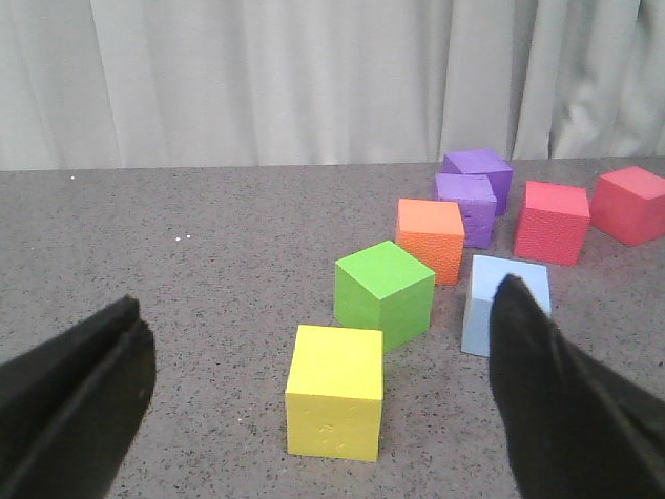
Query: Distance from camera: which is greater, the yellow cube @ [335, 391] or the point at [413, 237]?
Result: point at [413, 237]
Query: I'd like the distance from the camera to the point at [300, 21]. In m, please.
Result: 0.629
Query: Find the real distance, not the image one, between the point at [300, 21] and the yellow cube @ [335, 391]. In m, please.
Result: 0.482
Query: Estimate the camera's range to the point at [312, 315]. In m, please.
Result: 0.470
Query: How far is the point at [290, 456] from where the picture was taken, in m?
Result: 0.355
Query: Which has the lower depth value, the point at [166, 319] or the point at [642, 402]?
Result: point at [642, 402]
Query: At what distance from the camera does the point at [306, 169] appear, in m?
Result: 0.722
